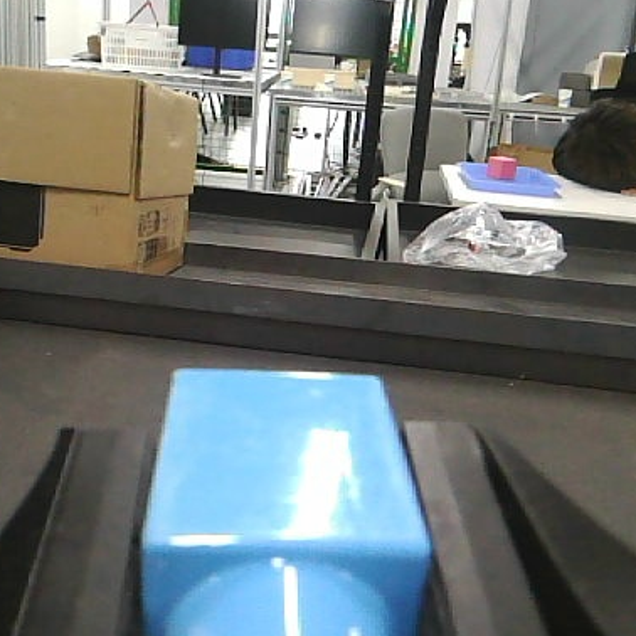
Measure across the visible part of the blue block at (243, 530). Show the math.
Actual span: about 2.9 cm
Endpoints: (142, 530), (429, 530)
Apparent span = 429 - 142 = 287 px
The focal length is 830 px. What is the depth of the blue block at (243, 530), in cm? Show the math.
Distance = focal length * actual span / apparent span = 830 * 2.9 / 287 = 8.4 cm
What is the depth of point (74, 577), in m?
0.08
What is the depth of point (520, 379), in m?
0.89
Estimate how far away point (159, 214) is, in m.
1.01
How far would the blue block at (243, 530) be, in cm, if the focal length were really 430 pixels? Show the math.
Distance = focal length * actual span / apparent span = 430 * 2.9 / 287 = 4.3 cm
